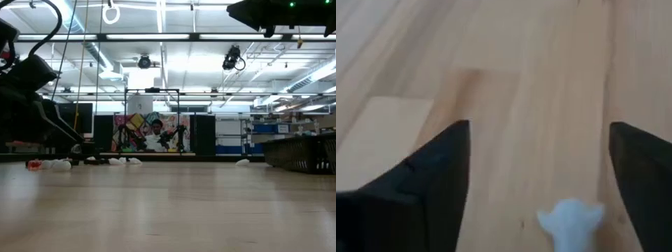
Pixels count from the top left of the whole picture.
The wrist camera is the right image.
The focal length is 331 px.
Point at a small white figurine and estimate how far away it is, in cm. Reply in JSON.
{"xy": [572, 227], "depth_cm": 12.9}
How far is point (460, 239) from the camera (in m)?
0.135
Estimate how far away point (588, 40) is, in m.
0.202
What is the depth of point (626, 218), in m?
0.132
